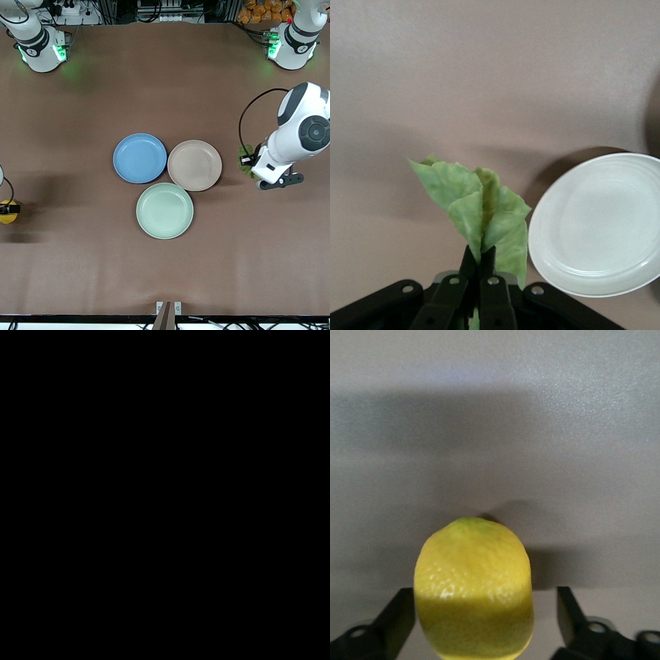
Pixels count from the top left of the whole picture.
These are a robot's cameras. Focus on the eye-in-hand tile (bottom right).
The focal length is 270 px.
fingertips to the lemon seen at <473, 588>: 0.047 m
